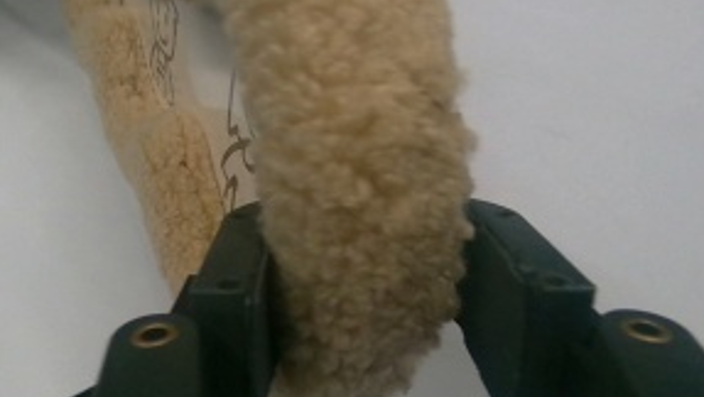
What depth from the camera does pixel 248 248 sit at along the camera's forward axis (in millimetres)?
84

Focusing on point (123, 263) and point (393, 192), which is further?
point (123, 263)

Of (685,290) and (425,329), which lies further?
(685,290)

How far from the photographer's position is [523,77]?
250 mm

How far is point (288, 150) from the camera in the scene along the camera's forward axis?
0.259 ft

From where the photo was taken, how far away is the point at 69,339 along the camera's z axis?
0.164m

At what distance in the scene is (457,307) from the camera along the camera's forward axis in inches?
3.61

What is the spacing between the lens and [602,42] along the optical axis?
267 millimetres

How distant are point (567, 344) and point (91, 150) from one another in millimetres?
209

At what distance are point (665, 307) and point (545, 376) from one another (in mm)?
120

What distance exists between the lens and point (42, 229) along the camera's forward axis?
19.4cm

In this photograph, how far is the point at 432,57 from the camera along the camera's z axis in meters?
0.080

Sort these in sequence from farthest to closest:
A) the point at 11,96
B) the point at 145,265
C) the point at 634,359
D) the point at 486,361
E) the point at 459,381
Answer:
the point at 11,96
the point at 145,265
the point at 459,381
the point at 486,361
the point at 634,359

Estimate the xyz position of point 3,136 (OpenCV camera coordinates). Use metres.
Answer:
(-0.157, -0.028, 0.231)

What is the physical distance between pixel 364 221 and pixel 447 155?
0.016 m

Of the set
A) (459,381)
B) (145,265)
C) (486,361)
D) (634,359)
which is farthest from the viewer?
(145,265)

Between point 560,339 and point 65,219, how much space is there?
18.7cm

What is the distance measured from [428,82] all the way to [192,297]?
0.046m

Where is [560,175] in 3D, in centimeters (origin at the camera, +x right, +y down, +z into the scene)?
(7.9, -0.9, 20.8)

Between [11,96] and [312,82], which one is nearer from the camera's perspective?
[312,82]

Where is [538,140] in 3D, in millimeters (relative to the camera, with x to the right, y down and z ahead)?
(75, -23, 221)

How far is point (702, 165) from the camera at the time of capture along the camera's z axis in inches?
8.31
